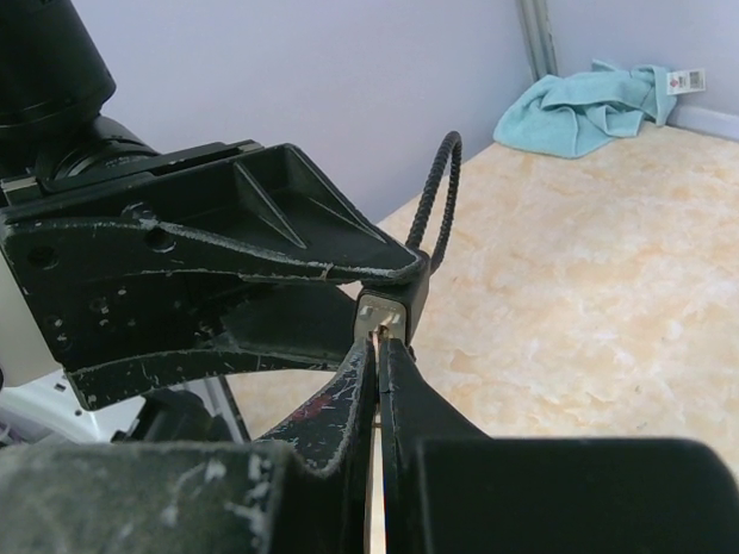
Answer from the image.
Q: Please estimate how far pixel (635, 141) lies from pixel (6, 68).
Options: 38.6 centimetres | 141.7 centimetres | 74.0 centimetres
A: 74.0 centimetres
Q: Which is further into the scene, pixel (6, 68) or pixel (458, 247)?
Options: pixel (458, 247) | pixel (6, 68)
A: pixel (458, 247)
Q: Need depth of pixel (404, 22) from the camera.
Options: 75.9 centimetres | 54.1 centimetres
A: 75.9 centimetres
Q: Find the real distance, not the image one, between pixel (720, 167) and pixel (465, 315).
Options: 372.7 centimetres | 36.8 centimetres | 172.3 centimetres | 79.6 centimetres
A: 36.8 centimetres
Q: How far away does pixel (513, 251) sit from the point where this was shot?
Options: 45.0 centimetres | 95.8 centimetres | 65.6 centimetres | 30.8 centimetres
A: 65.6 centimetres
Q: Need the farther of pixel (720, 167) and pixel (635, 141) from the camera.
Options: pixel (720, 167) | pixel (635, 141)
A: pixel (635, 141)
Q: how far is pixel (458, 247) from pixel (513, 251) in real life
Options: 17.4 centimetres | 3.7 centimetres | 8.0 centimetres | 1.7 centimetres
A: 8.0 centimetres
